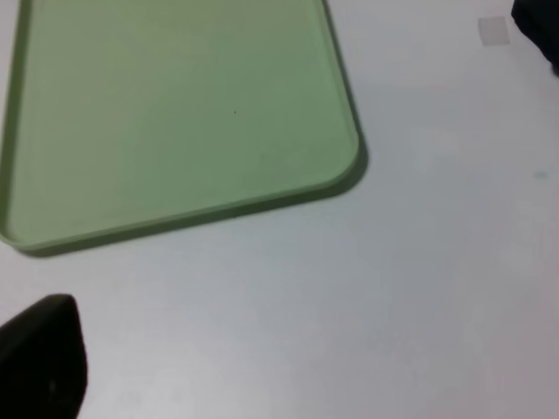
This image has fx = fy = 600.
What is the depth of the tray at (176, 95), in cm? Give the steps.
Physical size ≈ 27.4 cm
Edges: (8, 96), (347, 96)
Size in the image = 347 − 8 = 339 px
Depth = focal length × physical size / size in the image = 600 × 27.4 / 339 = 48.5 cm
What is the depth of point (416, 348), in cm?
35.5
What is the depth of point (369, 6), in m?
0.506
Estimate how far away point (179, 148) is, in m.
0.452
